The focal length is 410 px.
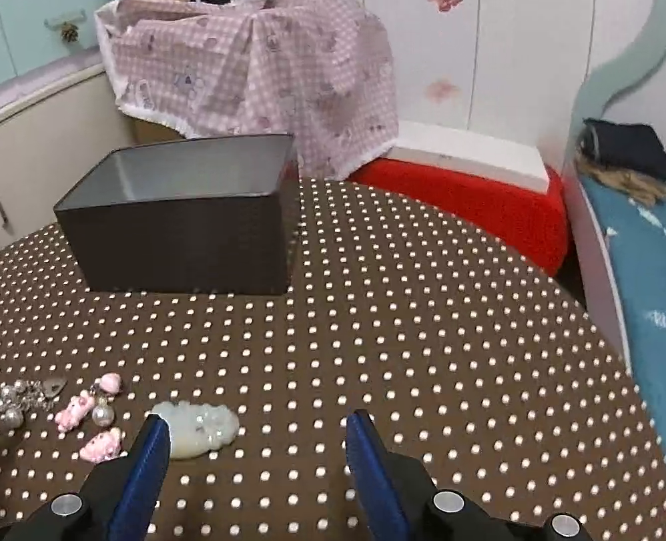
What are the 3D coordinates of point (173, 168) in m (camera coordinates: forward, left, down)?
(0.239, 0.096, -0.066)

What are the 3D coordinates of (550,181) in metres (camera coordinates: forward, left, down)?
(1.222, -0.734, -0.310)

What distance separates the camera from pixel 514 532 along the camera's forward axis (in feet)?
0.227

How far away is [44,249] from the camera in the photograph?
0.296 m

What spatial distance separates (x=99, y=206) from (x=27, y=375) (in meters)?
0.113

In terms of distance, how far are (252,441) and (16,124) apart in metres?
0.902

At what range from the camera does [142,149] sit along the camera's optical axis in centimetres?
27.9

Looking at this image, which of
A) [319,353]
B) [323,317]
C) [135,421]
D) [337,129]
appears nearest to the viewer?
[135,421]

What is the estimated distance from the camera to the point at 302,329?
0.225 meters

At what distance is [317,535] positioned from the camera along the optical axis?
5.41 inches

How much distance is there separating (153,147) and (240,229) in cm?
12.6

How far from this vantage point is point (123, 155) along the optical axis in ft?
0.903

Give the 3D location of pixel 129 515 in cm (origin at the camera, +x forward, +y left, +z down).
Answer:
(6.7, 4.1, 5.1)

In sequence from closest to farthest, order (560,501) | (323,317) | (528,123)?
(560,501)
(323,317)
(528,123)

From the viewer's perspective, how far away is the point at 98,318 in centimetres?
23.0

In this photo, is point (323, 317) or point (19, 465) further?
point (323, 317)

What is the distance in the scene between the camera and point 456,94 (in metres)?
1.350

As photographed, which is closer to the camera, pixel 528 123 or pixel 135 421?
pixel 135 421

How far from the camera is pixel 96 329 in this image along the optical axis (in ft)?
0.731

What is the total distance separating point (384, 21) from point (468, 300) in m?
1.360

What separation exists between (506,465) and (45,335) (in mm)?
277

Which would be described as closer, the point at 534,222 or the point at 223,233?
the point at 223,233

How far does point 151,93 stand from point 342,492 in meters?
0.994
